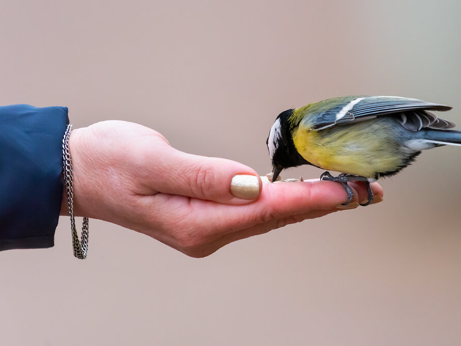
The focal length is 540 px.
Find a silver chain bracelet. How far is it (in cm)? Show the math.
Pixel: (68, 186)
Edges: (67, 125), (82, 259)
Span in pixels = √((82 − 67)² + (259 − 125)²) = 135 px
Real span ≈ 7.4 cm
Depth = focal length × real span ÷ span in pixels = 540 × 7.4 ÷ 135 = 29.6 cm
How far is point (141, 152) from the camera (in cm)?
28.8
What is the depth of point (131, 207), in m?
0.30
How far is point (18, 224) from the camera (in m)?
0.28
